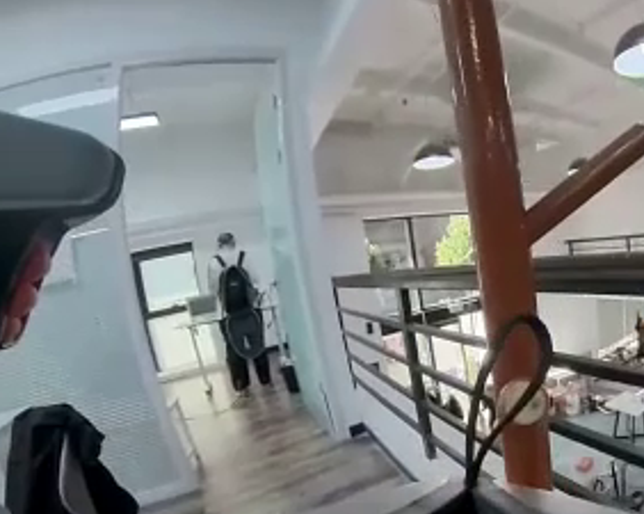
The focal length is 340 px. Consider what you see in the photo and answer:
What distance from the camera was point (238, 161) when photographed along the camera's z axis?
15.312 ft

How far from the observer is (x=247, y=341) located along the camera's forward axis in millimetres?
3786

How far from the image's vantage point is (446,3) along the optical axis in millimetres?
183

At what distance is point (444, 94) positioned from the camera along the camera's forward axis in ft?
14.54

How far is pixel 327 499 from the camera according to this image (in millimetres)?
1522

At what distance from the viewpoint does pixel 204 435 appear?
108.55 inches

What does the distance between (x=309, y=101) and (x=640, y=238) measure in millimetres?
5645

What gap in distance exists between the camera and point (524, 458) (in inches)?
6.55

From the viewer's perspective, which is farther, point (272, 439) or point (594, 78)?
point (594, 78)

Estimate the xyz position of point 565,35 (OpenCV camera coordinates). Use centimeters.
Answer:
(247.4, -273.6, 304.4)

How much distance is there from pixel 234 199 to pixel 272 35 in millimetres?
2714

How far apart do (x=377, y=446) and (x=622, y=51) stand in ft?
9.49

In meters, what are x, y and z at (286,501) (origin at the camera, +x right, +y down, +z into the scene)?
(-0.271, 1.213, 1.594)

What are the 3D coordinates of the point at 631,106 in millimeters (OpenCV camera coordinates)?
(4484, -2678, 3814)

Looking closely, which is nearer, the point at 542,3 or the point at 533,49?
the point at 542,3

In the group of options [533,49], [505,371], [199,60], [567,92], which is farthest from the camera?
[567,92]

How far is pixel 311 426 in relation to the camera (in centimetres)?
246.4

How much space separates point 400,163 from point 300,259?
374.1 cm

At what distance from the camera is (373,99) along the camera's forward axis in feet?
15.36

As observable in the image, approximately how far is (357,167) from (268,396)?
3409 mm

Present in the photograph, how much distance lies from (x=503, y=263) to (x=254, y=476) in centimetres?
224.9

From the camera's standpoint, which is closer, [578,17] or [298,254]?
[298,254]

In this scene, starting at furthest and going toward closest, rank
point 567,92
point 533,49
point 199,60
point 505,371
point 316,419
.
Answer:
point 567,92, point 533,49, point 316,419, point 199,60, point 505,371
